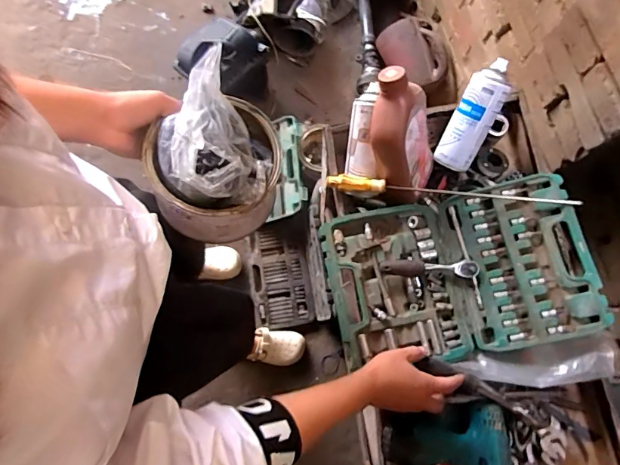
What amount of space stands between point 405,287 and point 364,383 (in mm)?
203

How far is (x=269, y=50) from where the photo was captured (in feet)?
4.988

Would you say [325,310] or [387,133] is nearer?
[387,133]

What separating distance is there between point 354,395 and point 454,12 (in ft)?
4.303

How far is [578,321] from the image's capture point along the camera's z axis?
65.2 cm

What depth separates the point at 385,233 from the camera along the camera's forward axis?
72.7cm

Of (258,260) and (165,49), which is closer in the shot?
(258,260)

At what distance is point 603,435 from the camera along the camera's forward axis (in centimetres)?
69.4

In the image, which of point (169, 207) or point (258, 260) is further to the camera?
point (258, 260)

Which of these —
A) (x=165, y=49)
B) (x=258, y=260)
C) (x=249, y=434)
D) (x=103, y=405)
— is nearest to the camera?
(x=103, y=405)

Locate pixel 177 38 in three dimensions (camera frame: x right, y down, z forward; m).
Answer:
(-0.508, -0.741, 1.686)

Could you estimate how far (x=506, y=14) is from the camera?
1152mm

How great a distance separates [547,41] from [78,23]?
166.0cm

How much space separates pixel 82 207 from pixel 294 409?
0.312 m

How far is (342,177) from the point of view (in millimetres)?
721

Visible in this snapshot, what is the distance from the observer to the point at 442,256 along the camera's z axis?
27.46 inches

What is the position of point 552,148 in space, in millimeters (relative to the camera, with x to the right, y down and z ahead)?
(497, -172, 903)

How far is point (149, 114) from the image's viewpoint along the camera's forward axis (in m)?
0.494

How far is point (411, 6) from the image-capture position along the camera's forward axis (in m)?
1.712

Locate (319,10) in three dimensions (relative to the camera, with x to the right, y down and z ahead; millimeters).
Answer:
(36, -797, 1584)

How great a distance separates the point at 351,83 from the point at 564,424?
1.293 meters

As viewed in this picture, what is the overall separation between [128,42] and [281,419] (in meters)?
1.689

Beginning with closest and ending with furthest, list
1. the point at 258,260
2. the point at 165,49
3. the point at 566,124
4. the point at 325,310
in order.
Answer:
the point at 566,124 → the point at 325,310 → the point at 258,260 → the point at 165,49
